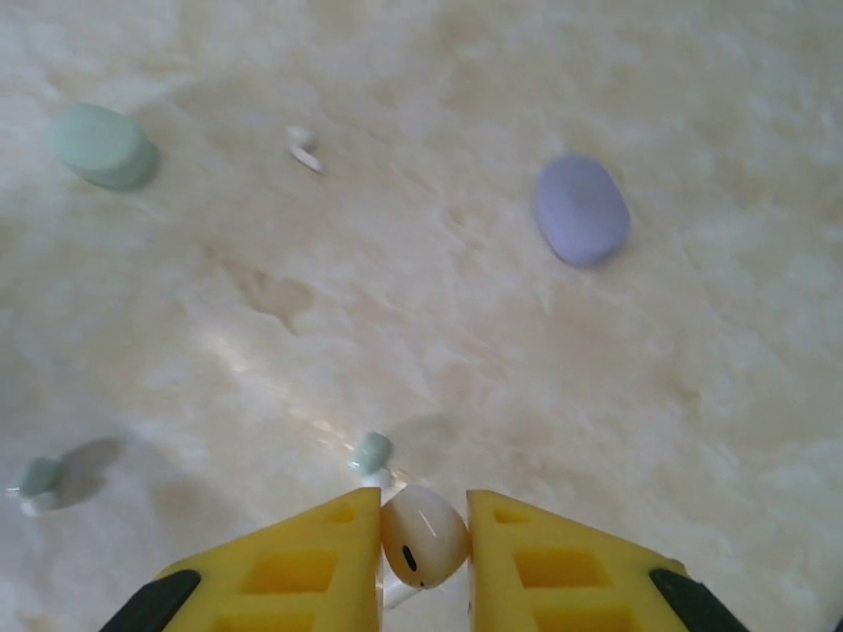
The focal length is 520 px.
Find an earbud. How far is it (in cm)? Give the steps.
Location: (423, 529)
Edge pixels: (389, 500), (451, 574)
Apparent size = √((451 − 389)² + (574 − 500)²) = 97 px
True size ≈ 1.5 cm
Depth = focal length × true size / apparent size = 520 × 1.5 / 97 = 8.0 cm
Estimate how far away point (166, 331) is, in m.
0.28
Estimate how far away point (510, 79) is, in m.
0.33
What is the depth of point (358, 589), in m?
0.06
